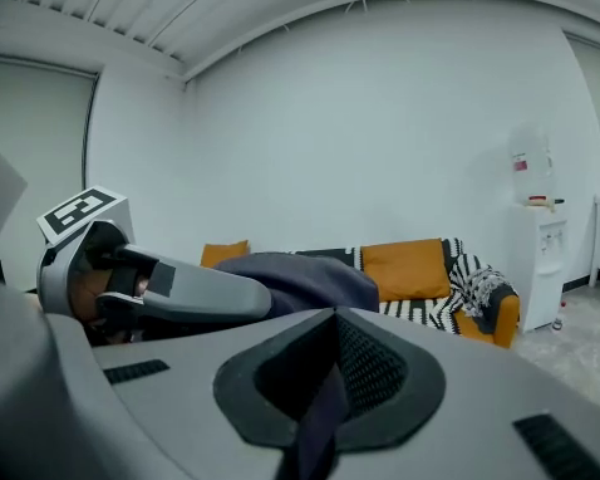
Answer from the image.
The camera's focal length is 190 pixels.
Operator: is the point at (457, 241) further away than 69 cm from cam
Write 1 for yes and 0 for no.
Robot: 1
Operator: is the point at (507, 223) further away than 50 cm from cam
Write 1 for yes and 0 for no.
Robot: 1
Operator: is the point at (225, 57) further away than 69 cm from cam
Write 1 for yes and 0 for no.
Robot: 1
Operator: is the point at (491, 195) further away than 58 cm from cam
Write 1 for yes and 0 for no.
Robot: 1
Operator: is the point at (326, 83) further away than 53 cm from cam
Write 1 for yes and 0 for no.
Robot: 1
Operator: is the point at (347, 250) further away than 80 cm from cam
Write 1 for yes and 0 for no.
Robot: 1
